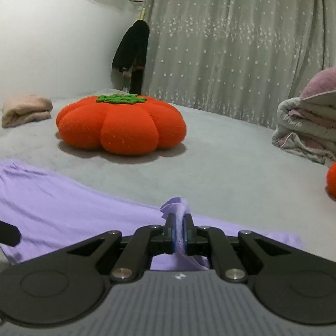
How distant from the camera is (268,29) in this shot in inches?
60.55

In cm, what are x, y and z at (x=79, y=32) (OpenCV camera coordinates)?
(-97.8, -146.0, 153.7)

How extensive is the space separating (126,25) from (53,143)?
252.4 centimetres

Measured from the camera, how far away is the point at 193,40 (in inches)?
77.47

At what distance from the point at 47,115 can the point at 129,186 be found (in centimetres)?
54.7

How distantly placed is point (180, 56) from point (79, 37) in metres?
1.247

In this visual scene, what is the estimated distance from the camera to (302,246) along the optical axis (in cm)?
21.3

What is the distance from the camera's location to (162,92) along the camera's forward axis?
2376mm

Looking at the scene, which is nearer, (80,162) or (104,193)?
(104,193)

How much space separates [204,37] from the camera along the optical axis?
6.256ft

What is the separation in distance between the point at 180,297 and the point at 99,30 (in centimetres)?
251.6

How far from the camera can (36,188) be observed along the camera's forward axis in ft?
0.827

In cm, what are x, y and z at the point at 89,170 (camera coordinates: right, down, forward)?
(-14.6, 0.4, 33.8)

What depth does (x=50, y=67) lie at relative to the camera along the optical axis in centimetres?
144.6

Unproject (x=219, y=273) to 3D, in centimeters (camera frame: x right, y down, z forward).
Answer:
(1.6, 3.5, 5.5)

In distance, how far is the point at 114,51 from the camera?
83.66 inches

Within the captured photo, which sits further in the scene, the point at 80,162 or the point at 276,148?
the point at 276,148

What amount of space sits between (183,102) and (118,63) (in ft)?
3.241

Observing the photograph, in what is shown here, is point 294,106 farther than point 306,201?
Yes

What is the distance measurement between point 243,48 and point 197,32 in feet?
1.966

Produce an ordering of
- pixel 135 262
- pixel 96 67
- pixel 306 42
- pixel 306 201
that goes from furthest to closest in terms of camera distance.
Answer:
pixel 96 67 > pixel 306 42 > pixel 306 201 > pixel 135 262

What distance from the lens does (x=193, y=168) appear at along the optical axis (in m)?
0.412

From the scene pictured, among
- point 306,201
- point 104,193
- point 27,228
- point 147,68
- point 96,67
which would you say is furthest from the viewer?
point 147,68
